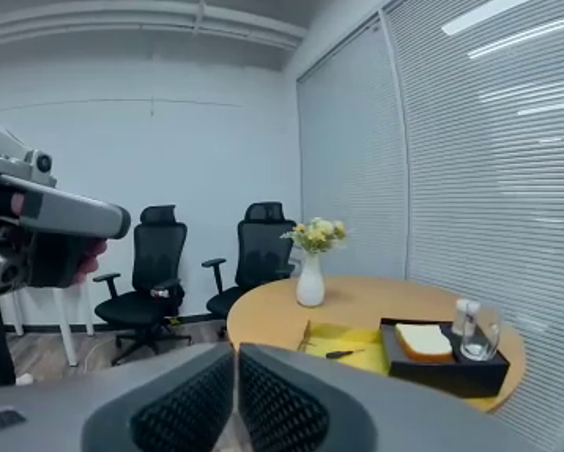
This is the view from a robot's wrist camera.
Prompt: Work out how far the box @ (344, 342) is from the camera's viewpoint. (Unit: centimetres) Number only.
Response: 61.1

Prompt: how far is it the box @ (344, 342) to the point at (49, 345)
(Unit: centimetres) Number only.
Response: 230.3

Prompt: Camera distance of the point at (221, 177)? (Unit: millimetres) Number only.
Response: 2107

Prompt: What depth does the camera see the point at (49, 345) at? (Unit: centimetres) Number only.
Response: 128.9

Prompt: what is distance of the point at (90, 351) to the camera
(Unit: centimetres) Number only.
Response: 134.9

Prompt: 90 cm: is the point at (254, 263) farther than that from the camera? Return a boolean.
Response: True

